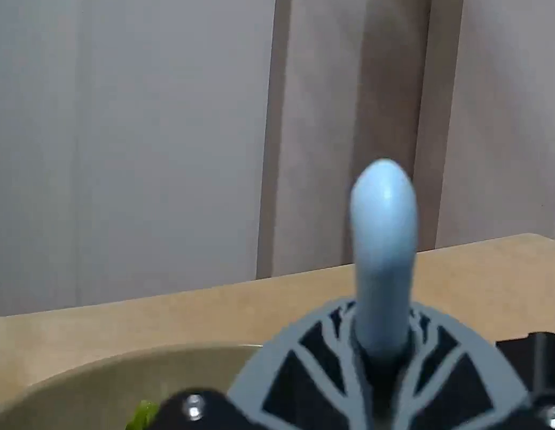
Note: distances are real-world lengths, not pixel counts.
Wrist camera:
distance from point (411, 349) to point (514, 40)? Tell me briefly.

Just about 2.26m.

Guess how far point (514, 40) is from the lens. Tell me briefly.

2.00m or so.

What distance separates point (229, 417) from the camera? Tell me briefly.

The camera is 0.08m from point (229, 417).

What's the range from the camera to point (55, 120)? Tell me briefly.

Looks like 1.47m.

